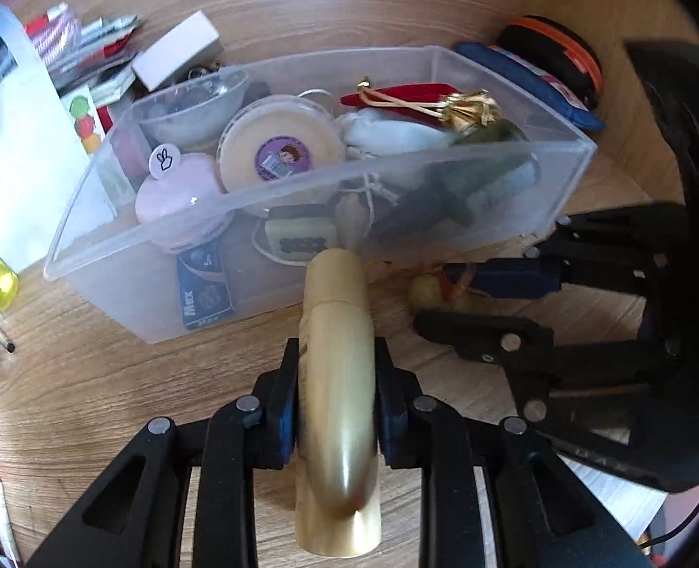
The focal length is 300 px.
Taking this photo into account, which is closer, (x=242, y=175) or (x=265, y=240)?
(x=265, y=240)

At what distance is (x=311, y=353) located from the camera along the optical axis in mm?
84

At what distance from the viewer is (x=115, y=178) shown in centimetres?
12.4

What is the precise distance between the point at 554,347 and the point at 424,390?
2.37 inches

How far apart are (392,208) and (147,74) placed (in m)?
0.23

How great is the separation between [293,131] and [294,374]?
0.11 metres

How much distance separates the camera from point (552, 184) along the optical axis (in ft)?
0.42

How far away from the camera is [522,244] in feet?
0.55

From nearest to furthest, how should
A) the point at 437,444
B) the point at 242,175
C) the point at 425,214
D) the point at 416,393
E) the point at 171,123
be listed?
1. the point at 437,444
2. the point at 416,393
3. the point at 425,214
4. the point at 242,175
5. the point at 171,123

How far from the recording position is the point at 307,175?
3.25 inches

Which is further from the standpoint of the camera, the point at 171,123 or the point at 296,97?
the point at 171,123

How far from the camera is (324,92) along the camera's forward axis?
0.638 feet

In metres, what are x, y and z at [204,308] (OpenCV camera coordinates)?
(-0.064, 0.011, 0.121)

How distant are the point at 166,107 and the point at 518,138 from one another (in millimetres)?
230

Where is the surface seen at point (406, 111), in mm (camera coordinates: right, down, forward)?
(33, -97, 147)

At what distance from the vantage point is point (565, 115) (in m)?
0.21

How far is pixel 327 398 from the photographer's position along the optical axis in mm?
76
